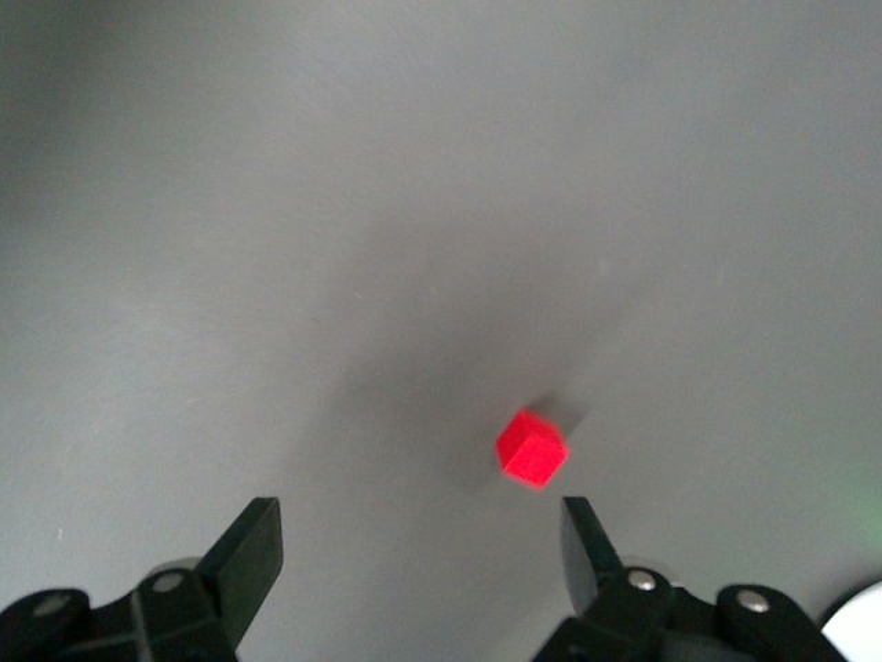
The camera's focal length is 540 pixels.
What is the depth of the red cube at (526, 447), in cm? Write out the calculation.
True size ~ 4.5 cm
Edges: (505, 431), (556, 469)
Size in the image = sqrt((556 - 505)**2 + (469 - 431)**2) = 64 px
Depth = focal length * true size / size in the image = 540 * 4.5 / 64 = 38.0 cm
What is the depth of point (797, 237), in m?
0.36
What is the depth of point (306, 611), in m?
0.45
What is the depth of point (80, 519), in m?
0.40
